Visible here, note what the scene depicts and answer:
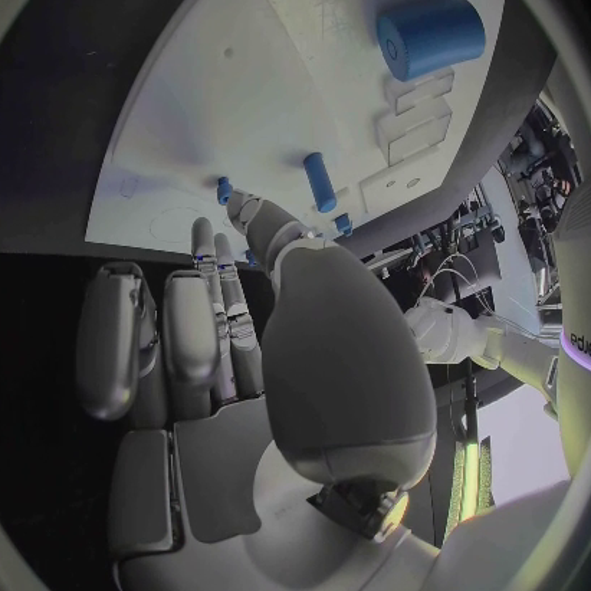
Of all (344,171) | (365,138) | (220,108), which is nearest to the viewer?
(220,108)

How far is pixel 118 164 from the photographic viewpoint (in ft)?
0.260

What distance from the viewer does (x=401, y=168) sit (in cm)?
20.2

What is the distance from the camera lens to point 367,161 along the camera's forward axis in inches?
7.32

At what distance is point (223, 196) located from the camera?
0.124 meters

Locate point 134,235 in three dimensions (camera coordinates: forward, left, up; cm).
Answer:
(15.6, 17.2, 5.1)

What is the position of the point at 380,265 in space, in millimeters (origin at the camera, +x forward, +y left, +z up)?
(1876, -872, 238)

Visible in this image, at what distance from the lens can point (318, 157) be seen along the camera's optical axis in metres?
0.141

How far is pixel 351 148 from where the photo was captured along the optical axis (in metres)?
0.161

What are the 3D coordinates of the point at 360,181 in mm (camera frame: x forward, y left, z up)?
(220, -84, 112)

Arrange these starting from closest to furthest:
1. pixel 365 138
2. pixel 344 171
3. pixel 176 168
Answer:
pixel 176 168
pixel 365 138
pixel 344 171

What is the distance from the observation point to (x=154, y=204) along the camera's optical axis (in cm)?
13.6

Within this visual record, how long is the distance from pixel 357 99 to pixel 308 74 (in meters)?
0.047

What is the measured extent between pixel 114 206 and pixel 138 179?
0.039 m

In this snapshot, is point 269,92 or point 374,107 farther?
point 374,107

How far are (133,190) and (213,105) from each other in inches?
3.56

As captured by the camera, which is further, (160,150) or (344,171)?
(344,171)

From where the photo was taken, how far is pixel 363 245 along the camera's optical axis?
1.797 feet

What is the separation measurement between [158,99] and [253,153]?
0.260 feet

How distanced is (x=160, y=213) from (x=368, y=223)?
15.23 inches

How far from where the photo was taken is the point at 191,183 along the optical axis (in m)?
0.132

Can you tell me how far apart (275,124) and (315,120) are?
32 millimetres
